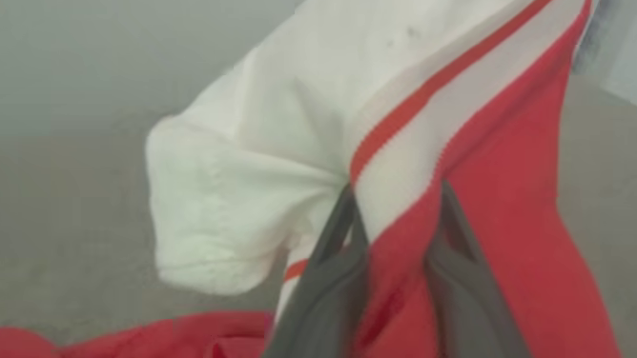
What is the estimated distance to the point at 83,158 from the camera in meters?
0.32

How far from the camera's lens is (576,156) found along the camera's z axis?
0.36 metres

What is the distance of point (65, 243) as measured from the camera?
259 millimetres

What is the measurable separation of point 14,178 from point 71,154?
0.03 meters

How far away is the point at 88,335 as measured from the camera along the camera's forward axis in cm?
21.8

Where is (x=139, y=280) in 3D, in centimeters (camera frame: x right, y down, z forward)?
(-8.3, 4.8, 24.3)

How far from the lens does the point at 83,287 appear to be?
238 millimetres

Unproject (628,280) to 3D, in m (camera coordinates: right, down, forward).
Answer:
(0.188, 0.064, 0.256)

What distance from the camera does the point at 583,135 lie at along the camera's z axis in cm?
37.7

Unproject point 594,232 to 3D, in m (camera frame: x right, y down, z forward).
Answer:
(0.184, 0.037, 0.287)

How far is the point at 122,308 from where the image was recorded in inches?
9.01

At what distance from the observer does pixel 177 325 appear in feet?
0.69

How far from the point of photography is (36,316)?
0.735ft
